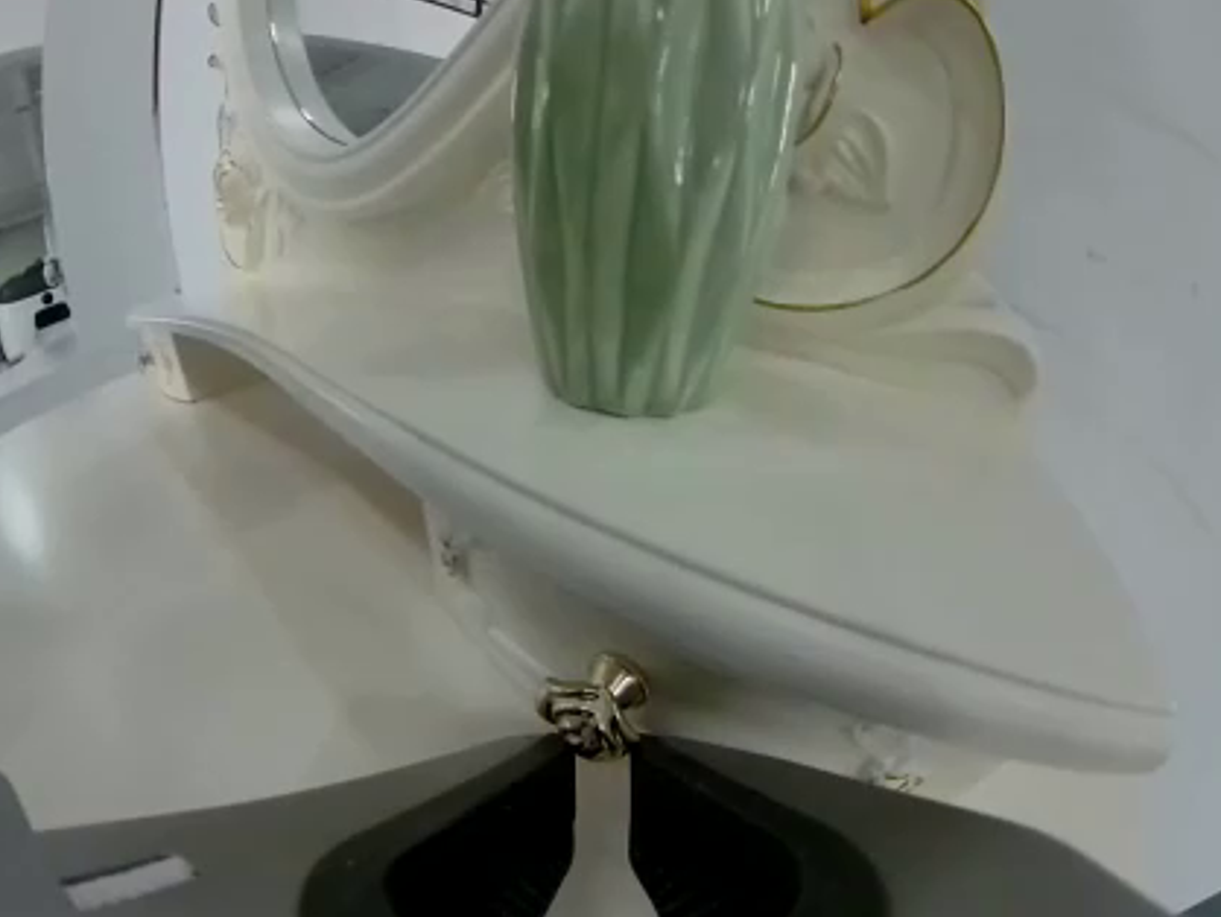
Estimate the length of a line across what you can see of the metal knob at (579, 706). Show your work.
True size ≈ 2.5 cm
Edge pixels: (538, 706), (641, 706)
Size in pixels = 641 - 538 = 103 px
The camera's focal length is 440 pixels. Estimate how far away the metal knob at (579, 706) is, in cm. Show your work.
Distance from the camera = focal length · true size / size in pixels = 440 · 2.5 / 103 = 10.7 cm
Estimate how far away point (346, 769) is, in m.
0.114
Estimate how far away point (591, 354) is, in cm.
8.2
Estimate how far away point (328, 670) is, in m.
0.140
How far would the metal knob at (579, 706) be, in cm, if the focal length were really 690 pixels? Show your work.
Distance from the camera = focal length · true size / size in pixels = 690 · 2.5 / 103 = 16.7 cm
